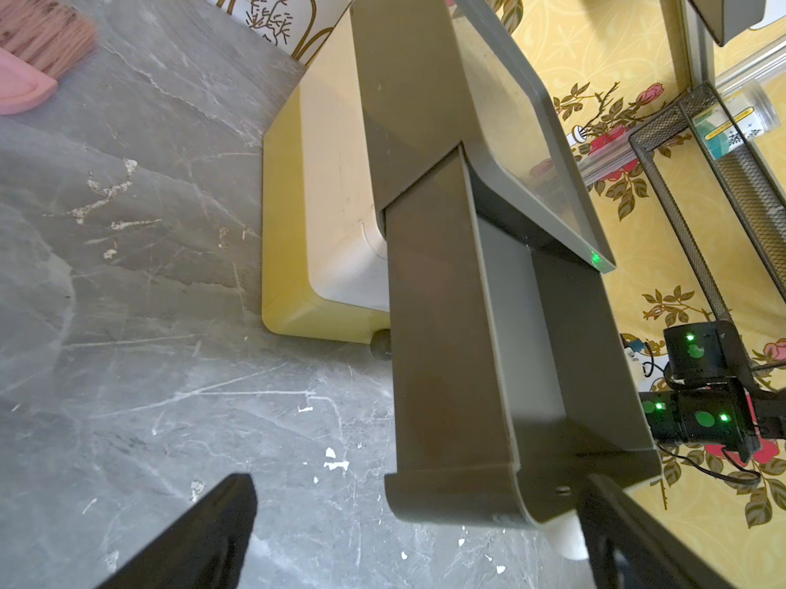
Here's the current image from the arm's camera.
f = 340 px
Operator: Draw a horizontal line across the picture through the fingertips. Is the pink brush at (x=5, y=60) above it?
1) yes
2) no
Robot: 1)
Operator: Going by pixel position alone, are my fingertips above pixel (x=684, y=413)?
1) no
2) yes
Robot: 1)
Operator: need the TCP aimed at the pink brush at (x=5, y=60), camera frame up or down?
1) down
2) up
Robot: 2)
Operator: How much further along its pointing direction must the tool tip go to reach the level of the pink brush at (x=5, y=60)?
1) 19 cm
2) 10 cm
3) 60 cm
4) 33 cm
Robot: 1)
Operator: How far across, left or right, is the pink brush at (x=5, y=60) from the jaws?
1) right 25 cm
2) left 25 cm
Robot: 2)
